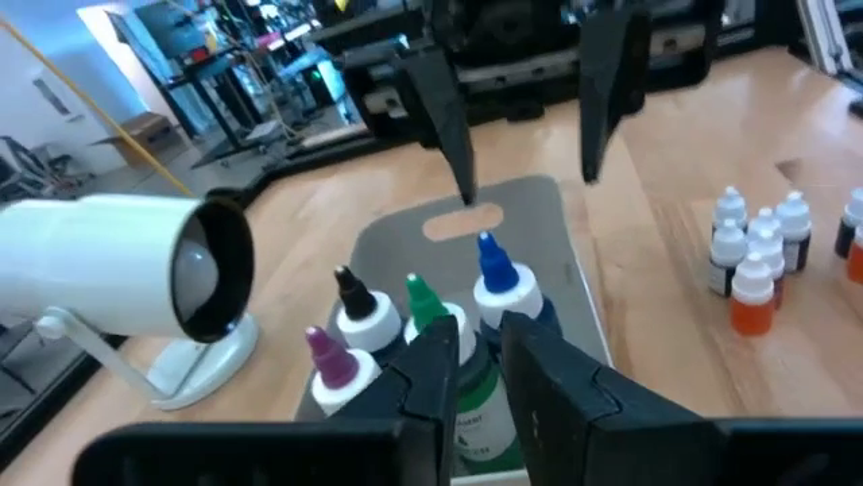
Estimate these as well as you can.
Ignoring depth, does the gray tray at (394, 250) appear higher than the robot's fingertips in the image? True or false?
true
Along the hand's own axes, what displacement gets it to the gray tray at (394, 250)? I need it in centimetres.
left by 4.1cm, down by 5.6cm, forward by 20.6cm
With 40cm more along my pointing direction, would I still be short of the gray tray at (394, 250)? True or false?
false
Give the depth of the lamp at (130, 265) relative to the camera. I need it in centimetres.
27.7cm
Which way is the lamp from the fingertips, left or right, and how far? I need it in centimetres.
left by 20.6cm
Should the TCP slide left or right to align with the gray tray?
left
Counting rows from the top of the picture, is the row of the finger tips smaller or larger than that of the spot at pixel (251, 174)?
larger
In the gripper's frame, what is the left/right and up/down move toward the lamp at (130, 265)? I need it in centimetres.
left by 20.6cm, down by 5.0cm
